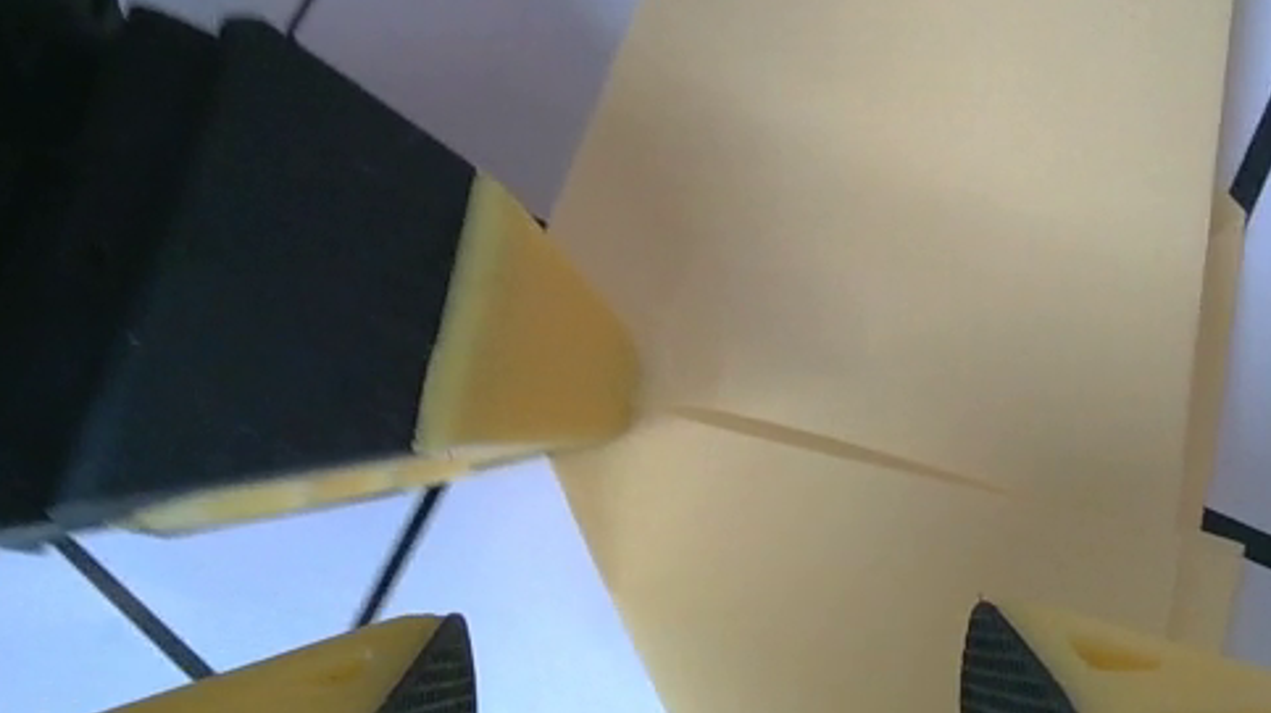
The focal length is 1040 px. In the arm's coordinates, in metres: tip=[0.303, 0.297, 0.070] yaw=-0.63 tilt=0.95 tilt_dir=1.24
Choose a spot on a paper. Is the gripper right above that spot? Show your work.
Paper: at (961, 167)
Where the gripper would land: (884, 691)
Gap right in the picture ≈ 0.020 m
Gap up in the picture ≈ 0.076 m
Picture right, in the arm's axes = (cos(yaw), sin(yaw)) = (cos(-0.63), sin(-0.63)) = (0.808, -0.589)
Picture up, in the arm's axes = (-sin(yaw), cos(yaw)) = (0.589, 0.808)
Move = gap right * picture right + gap up * picture up = 0.020 * (0.808, -0.589) + 0.076 * (0.589, 0.808) = (0.061, 0.050) m
Target = tip + move = (0.303, 0.297) + (0.061, 0.050) = (0.364, 0.347) m
Distance to move = sqrt(0.061^2 + 0.050^2) = 0.079 m
Lined up (within 0.02 m)? 0.079 >= 0.02, so no
